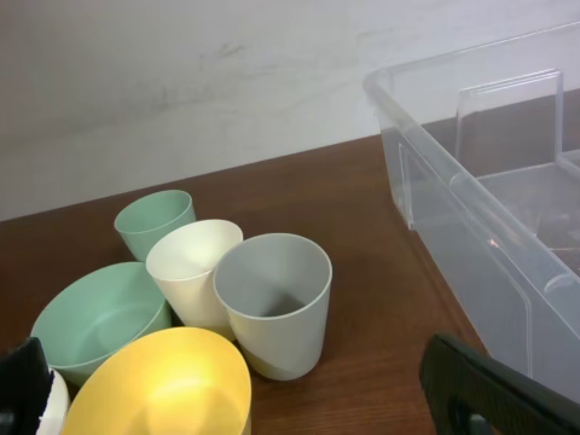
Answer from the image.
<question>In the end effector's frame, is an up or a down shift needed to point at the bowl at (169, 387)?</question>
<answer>Down</answer>
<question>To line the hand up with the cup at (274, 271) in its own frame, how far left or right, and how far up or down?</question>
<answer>1.0 inches to the right, then 3.5 inches down</answer>
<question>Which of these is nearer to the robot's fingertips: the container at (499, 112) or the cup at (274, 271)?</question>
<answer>The cup</answer>
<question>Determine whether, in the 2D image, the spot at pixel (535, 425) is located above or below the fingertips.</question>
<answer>Below</answer>
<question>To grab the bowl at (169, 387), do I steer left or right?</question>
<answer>Left</answer>
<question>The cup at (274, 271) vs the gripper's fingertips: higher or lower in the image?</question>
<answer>Higher</answer>
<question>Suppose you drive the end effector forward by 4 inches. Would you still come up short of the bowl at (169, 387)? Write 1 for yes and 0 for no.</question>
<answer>1</answer>
